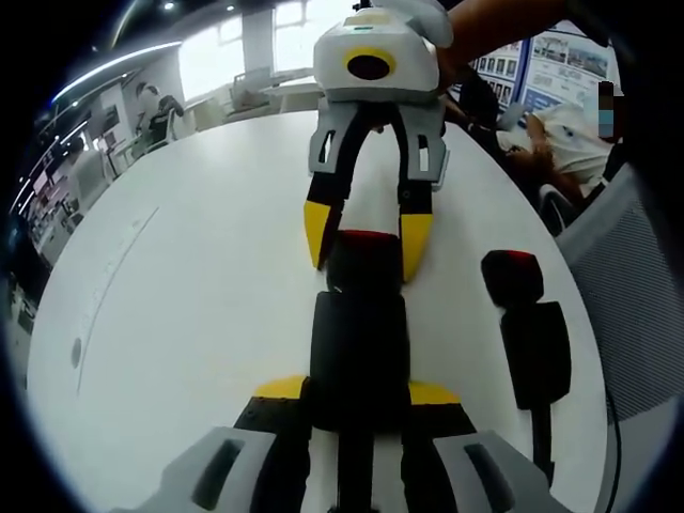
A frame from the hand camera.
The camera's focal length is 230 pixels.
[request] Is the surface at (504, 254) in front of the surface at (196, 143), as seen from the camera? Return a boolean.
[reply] true
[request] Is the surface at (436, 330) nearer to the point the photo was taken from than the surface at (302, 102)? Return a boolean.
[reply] true
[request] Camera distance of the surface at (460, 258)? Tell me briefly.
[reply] The range from the camera to the surface at (460, 258) is 18.6 cm.
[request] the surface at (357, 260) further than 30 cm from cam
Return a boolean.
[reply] false
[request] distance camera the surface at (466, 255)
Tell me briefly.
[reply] Relative to the camera, the surface at (466, 255) sits at a depth of 18.8 cm.
